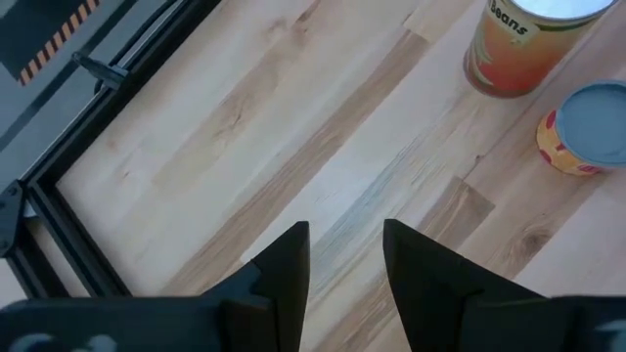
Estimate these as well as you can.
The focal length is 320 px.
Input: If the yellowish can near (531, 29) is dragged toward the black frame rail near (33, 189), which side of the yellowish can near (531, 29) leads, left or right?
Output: Left
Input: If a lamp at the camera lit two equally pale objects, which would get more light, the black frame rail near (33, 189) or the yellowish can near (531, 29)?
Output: The yellowish can
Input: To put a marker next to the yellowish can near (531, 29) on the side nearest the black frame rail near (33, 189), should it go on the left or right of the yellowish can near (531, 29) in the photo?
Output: Left
